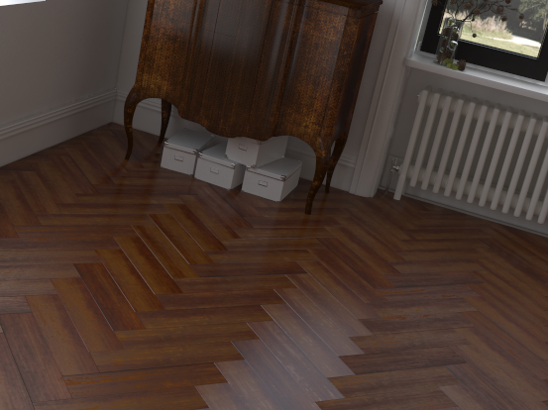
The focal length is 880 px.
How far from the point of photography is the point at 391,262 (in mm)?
4586

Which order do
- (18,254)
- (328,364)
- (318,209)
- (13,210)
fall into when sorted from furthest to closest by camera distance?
(318,209) > (13,210) > (18,254) > (328,364)

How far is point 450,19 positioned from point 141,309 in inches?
106

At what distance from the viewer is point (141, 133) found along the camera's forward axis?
19.0 feet

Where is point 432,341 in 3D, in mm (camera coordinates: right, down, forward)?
(691, 593, 3839)

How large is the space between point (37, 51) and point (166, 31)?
0.72 m

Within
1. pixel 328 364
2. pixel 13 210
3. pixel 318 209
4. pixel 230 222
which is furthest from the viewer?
pixel 318 209

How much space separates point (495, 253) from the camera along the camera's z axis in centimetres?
505

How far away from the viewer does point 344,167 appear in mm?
5508

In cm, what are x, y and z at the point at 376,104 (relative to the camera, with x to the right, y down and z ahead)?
(62, -61, 532)

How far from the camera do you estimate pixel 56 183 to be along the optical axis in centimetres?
466

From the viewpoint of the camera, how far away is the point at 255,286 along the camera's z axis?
3.99m

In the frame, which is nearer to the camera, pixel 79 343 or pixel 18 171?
pixel 79 343

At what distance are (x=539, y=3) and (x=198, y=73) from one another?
2.06 metres

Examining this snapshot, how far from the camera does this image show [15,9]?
4.44 metres

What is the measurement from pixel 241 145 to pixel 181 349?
195 cm

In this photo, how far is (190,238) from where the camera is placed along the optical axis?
171 inches

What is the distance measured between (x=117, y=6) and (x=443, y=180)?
2.33 metres

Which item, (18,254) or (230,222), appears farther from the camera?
(230,222)

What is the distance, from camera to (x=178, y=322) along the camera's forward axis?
11.6 ft

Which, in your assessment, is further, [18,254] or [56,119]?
[56,119]

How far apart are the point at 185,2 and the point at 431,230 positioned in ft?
6.35

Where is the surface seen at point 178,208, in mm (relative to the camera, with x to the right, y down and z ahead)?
(-508, 18, 4688)
